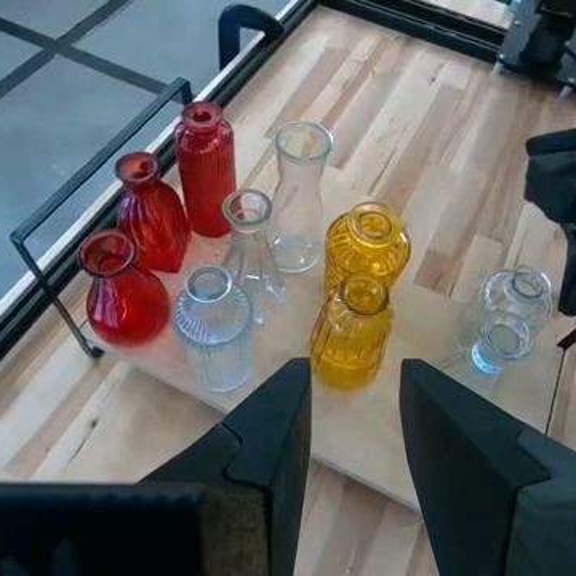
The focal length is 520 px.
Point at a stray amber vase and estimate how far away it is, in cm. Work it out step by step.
Location: (356, 314)
Edges: (319, 320), (386, 342)
Span in the image = sqrt((386 - 319)**2 + (342 - 320)**2) = 71 px
Real span ~ 5.5 cm
Depth = focal length * real span / span in the image = 520 * 5.5 / 71 = 40.3 cm
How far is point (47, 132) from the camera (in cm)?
183.9
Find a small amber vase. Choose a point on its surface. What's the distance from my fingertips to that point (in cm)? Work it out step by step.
Where the fingertips would meet: pixel (363, 383), depth ~ 11.0 cm
Small amber vase: pixel (367, 239), depth ~ 41.5 cm
Ahead = object depth - fingertip depth = 41.5 - 11.0 = 30.5 cm
Right of the fingertips ~ 3.1 cm
Down from the fingertips ~ -6.2 cm
Total distance = sqrt(ahead**2 + right**2 + down**2) = sqrt(30.5**2 + 3.1**2 + (-6.2)**2) = 31.3 cm
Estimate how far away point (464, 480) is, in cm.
7.3
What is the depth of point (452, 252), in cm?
59.9
